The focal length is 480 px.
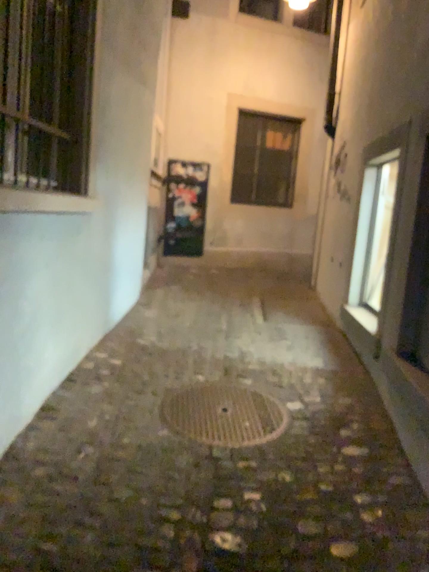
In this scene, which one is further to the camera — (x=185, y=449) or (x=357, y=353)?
(x=357, y=353)

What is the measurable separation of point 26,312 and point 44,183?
637mm

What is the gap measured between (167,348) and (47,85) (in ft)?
6.11

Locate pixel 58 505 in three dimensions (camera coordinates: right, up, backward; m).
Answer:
(-0.57, -0.82, -1.77)

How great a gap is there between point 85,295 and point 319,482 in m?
1.85

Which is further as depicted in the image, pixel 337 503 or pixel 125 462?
pixel 125 462

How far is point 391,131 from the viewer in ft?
10.2

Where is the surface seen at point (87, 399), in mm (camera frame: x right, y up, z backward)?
(-681, -647, -2602)

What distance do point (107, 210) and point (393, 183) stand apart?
1944 mm

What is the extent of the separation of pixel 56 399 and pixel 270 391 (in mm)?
1235

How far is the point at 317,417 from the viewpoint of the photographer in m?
2.60

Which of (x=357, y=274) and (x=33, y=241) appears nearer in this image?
(x=33, y=241)

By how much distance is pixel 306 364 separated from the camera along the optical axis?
3.37 m

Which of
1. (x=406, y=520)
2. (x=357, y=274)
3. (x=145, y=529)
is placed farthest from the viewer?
(x=357, y=274)

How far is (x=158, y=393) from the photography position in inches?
110

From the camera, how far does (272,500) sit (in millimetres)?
1902

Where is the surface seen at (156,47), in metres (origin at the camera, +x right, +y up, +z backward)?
(-0.52, 2.11, -4.38)

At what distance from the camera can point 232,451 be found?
2.25 m

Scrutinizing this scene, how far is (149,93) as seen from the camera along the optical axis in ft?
14.2

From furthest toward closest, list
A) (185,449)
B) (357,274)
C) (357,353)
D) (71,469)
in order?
(357,274)
(357,353)
(185,449)
(71,469)

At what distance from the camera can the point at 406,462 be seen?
7.06 feet

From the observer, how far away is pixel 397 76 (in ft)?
9.91

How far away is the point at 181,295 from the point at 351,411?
8.41 feet
